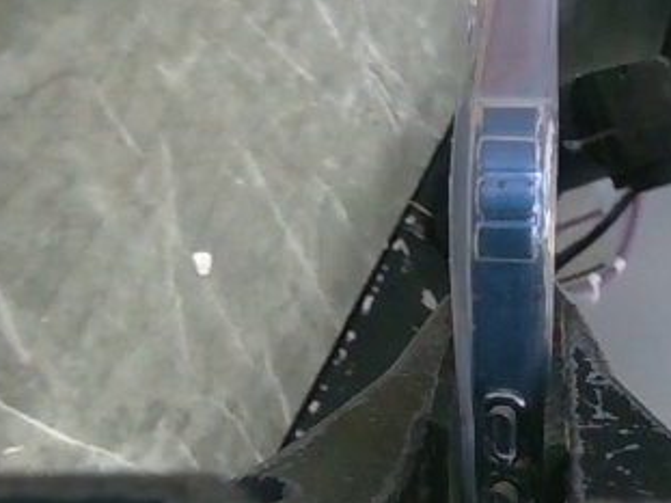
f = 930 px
Guess how far the surface at [661, 363] is from the lens.
62.7 centimetres.
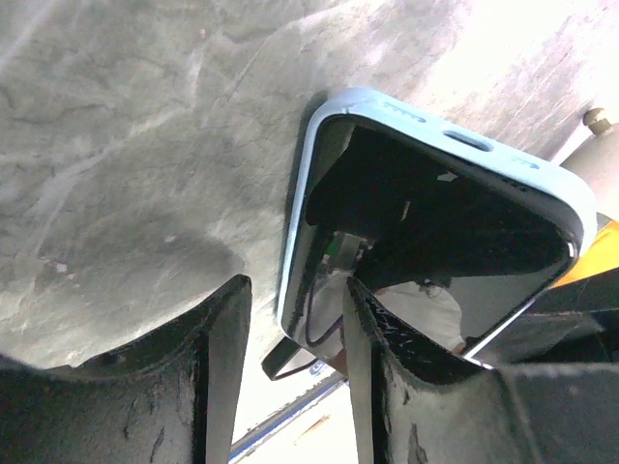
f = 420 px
Guess how far the surface at [410, 217] is from the lens.
12.1 centimetres.
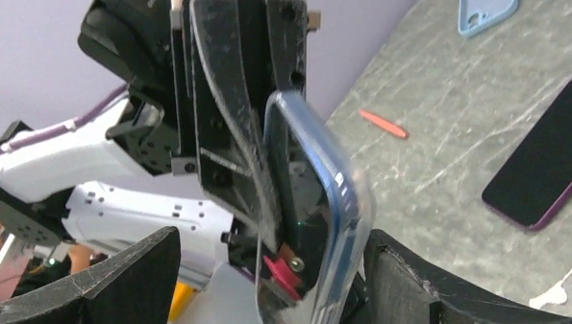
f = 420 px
Guess how far the surface at [546, 145] is from the lens.
38.1 centimetres.
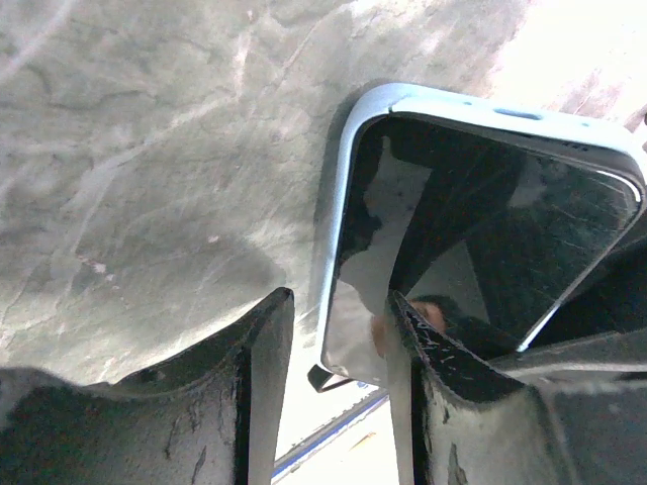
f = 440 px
Guess how far the surface at [507, 317] is from the lens.
14.5 centimetres.
